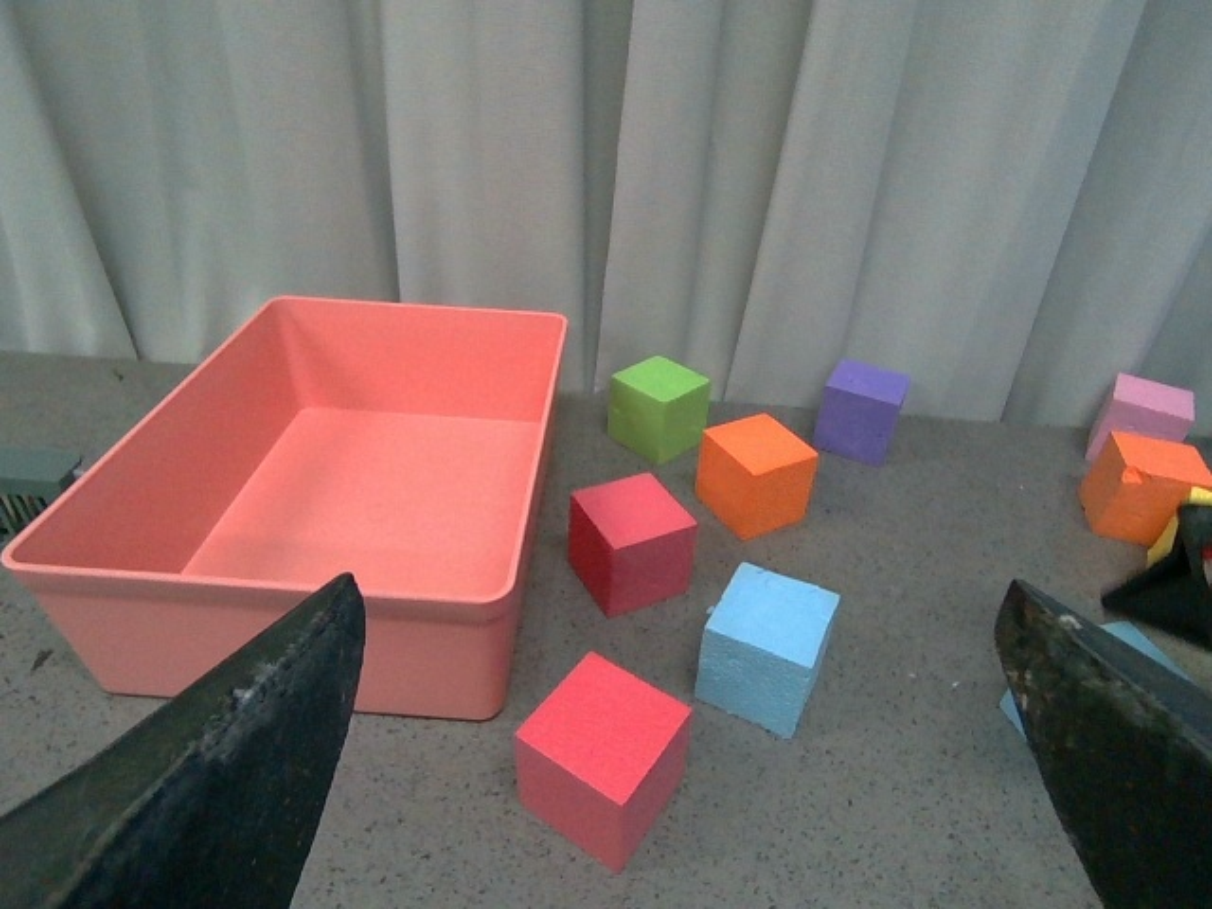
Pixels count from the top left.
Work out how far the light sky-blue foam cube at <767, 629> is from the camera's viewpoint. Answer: Its depth is about 15.6 inches.
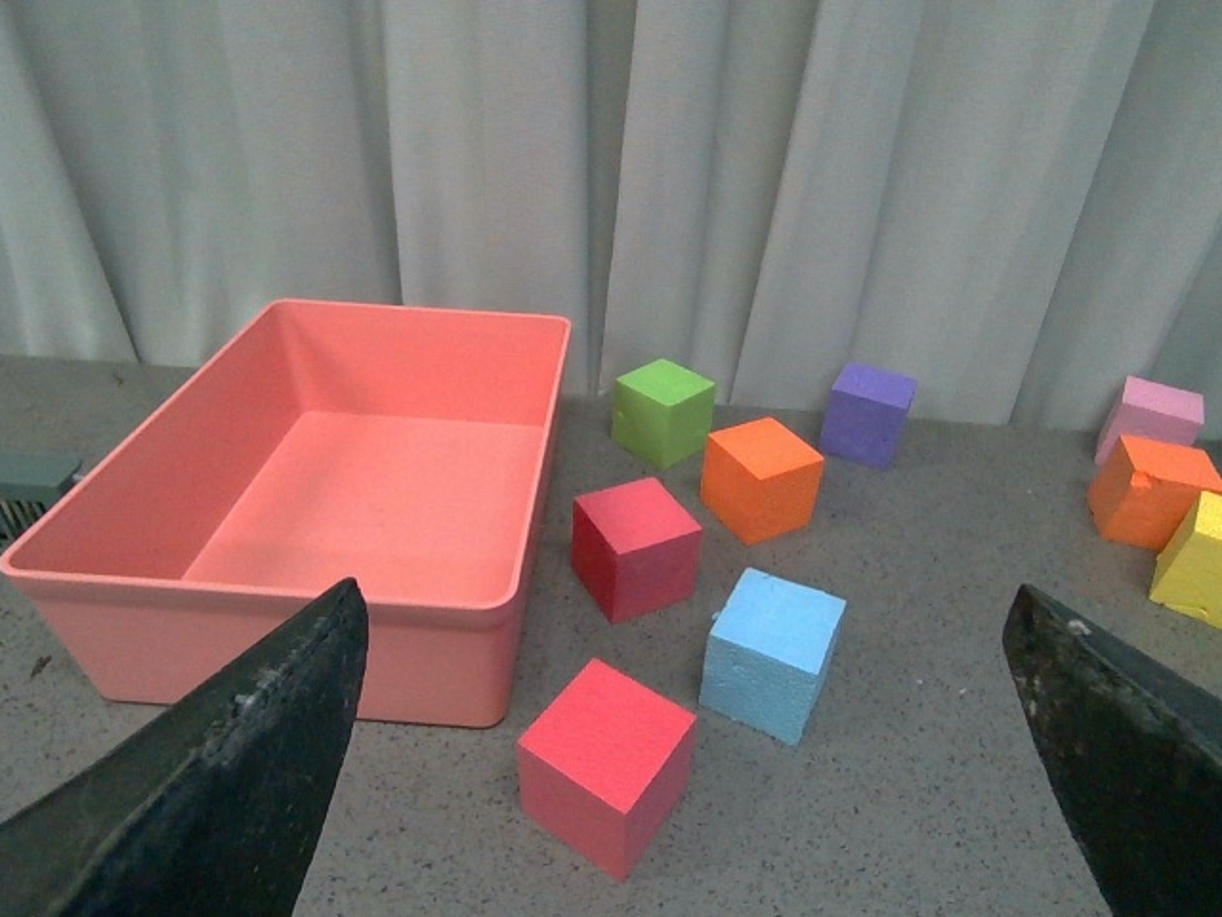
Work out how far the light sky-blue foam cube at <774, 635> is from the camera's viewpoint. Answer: Its depth is about 15.6 inches.
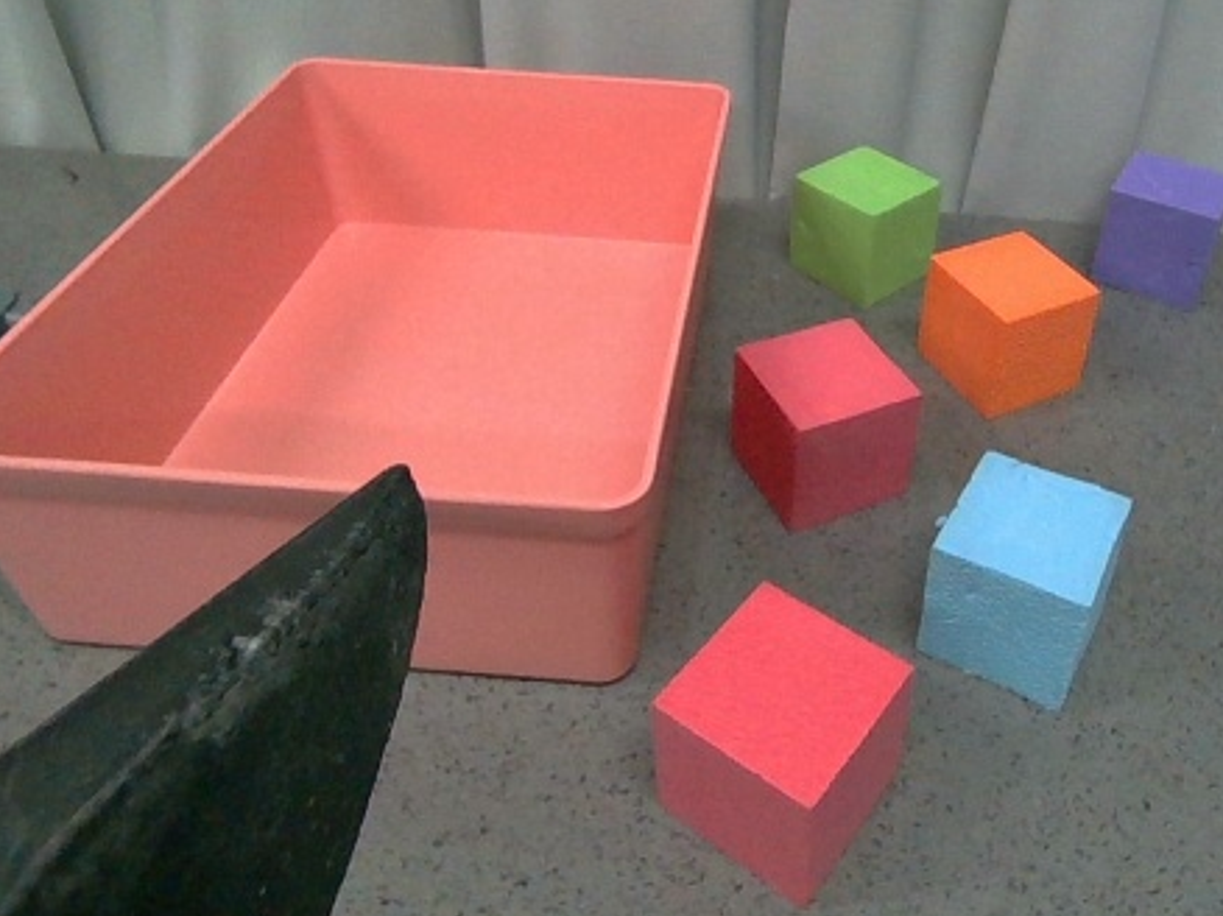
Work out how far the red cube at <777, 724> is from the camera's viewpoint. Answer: Its depth is about 13.1 inches.
